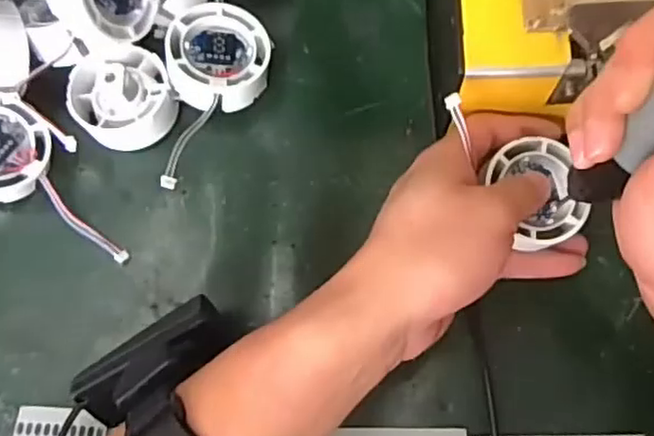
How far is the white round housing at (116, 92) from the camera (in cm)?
35.9
